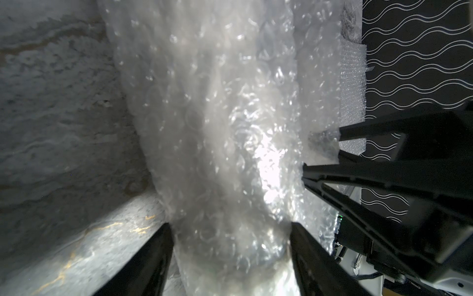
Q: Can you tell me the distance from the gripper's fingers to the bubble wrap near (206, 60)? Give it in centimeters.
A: 8.7 cm
